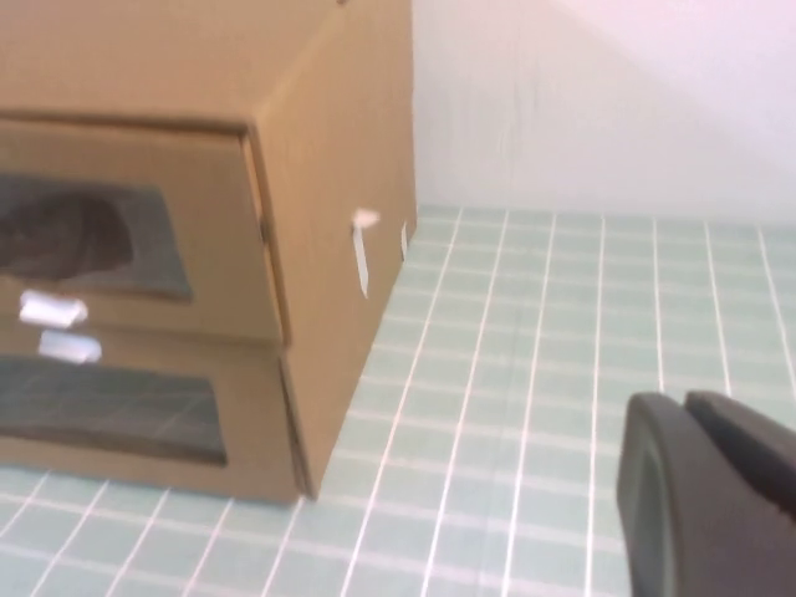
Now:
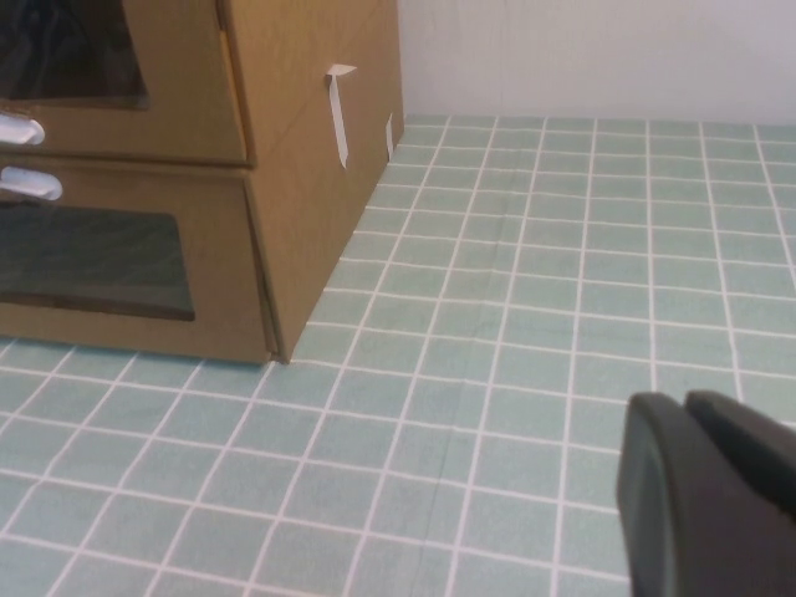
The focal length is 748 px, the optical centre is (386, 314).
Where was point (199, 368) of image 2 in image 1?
[230, 506]
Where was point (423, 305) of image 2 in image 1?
[443, 434]
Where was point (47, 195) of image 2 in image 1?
[87, 358]
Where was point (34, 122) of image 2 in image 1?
[78, 302]
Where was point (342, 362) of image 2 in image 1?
[368, 500]
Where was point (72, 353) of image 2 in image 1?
[106, 487]
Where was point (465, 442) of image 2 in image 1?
[492, 592]
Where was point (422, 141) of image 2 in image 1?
[435, 237]
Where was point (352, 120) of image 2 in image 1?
[373, 246]
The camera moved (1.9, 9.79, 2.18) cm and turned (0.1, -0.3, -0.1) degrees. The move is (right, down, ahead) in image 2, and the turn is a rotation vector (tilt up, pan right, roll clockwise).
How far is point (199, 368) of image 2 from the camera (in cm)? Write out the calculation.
Same point in image 1: (230, 506)
Lens distortion: small
Without the rotation = (230, 506) rotated by (-0.1, 0.3, 0.1) degrees = (234, 507)
Disparity in y = 507 - 368 = 139 px
Pixels from centre = 507 - 314 = 193 px
Depth = (focal length * move down - pixels from centre * move ahead) / disparity = (748 * 9.79 - 193 * 2.18) / 139 = (7322.92 - 420.74) / 139 = 6902.18 / 139 = 49.7 cm
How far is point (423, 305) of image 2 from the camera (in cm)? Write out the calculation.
Same point in image 1: (443, 434)
Lens distortion: small
Without the rotation = (443, 434) rotated by (-0.1, 0.3, 0.1) degrees = (447, 435)
Disparity in y = 435 - 305 = 130 px
Pixels from centre = 435 - 314 = 121 px
Depth = (focal length * move down - pixels from centre * move ahead) / disparity = (748 * 9.79 - 121 * 2.18) / 130 = (7322.92 - 263.78) / 130 = 7059.14 / 130 = 54.3 cm
